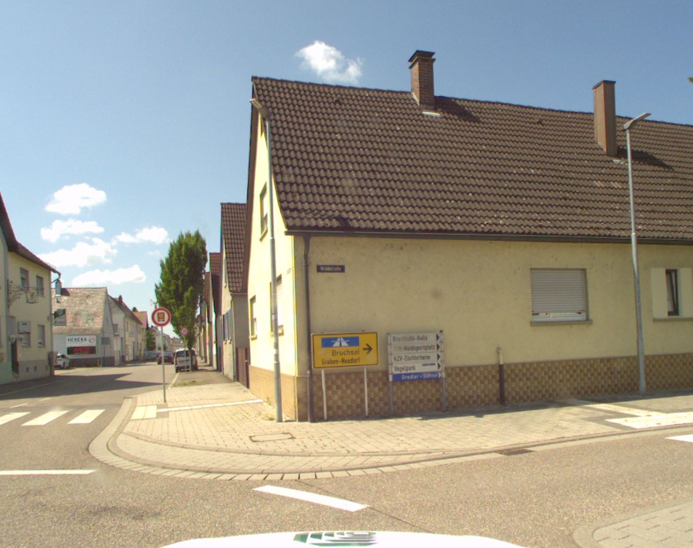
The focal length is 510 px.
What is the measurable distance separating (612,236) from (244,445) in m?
10.1

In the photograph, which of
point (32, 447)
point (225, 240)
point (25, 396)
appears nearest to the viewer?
point (32, 447)

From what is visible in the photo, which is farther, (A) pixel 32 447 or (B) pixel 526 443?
(A) pixel 32 447

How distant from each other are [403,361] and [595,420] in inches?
147

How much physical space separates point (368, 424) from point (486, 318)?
3.91 metres

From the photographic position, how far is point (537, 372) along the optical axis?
38.6ft

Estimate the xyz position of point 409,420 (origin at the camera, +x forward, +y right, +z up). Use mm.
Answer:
(9613, 1233, -2821)

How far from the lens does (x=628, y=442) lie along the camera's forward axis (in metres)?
7.40

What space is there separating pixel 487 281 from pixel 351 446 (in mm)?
5739

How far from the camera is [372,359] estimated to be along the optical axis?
33.9 feet

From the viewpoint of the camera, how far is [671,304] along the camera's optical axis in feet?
44.7

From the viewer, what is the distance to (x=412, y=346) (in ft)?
35.6

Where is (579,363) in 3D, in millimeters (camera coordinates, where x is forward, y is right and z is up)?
(12189, 5555, -2138)

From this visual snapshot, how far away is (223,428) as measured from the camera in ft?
30.9

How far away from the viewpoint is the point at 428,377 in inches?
427

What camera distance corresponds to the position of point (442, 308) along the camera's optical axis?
11280mm

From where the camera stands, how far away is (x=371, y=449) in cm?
731

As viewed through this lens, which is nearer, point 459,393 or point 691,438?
point 691,438

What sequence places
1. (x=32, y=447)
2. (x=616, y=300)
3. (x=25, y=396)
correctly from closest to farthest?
(x=32, y=447) → (x=616, y=300) → (x=25, y=396)

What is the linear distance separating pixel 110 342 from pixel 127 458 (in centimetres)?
5291

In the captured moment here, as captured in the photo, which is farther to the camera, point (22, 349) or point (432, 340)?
point (22, 349)

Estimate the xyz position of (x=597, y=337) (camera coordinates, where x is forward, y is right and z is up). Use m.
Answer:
(12.53, 6.12, -1.56)

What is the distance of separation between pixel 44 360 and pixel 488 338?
3528 cm
